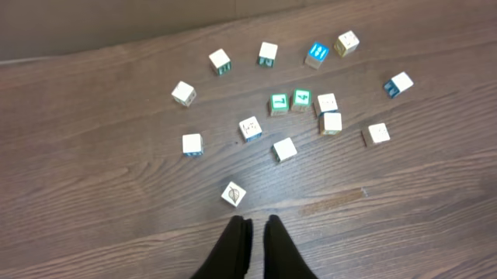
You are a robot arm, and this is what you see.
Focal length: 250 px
To nudge the teal-edged cube at 278,101 with the gripper, which way should the gripper head, left or right, from the camera's view?
[a] left
[b] right
[b] right
Scrolling through this picture from its upper end, which of the teal-edged cube at 278,101 or the blue-edged cube at 318,53 do you come across first?
[a] the teal-edged cube
[b] the blue-edged cube
[b] the blue-edged cube
Which of the blue-edged cube at 318,53 or the teal-edged cube at 278,101 leaves more empty space between itself and the bottom of the image?
[a] the teal-edged cube
[b] the blue-edged cube
[b] the blue-edged cube
